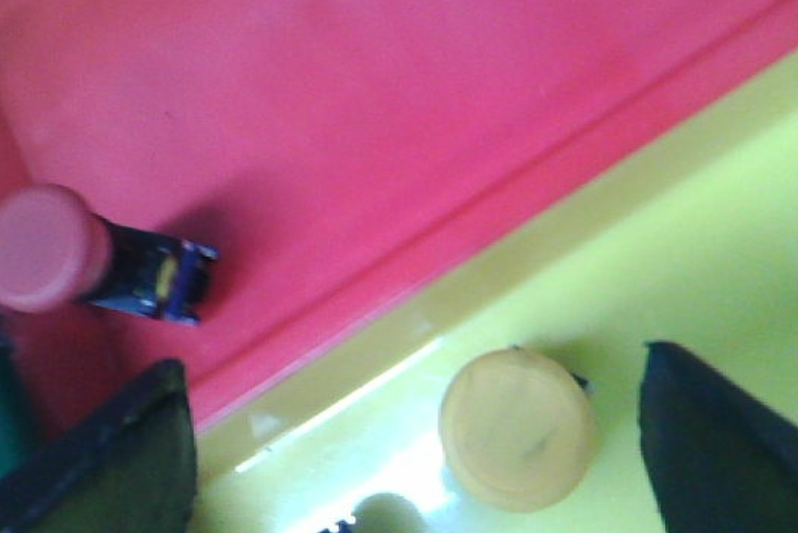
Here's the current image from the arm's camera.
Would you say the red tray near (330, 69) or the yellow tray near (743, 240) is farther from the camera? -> the red tray
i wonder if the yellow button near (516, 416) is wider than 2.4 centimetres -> yes
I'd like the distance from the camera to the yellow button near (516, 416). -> ~18.3 centimetres
